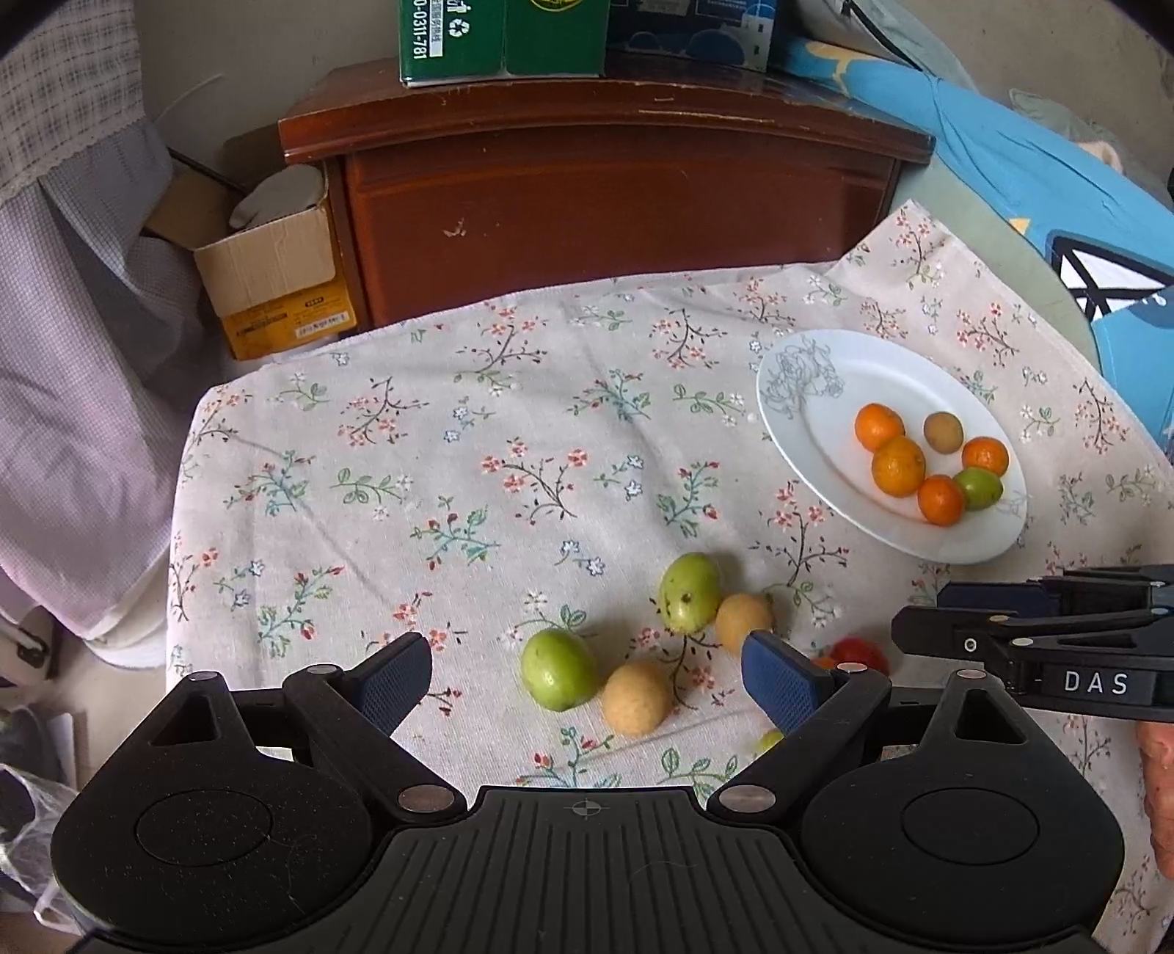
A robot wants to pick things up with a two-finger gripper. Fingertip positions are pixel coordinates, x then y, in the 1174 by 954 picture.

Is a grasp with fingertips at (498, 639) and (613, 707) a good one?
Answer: No

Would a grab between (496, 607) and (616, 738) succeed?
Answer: No

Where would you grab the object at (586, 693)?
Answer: [[543, 739], [571, 622]]

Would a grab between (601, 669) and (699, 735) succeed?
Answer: No

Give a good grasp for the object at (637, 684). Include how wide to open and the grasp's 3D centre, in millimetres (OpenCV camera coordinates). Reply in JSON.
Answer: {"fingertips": [[622, 779], [649, 638]], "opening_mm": 62, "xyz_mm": [19, 79, 210]}

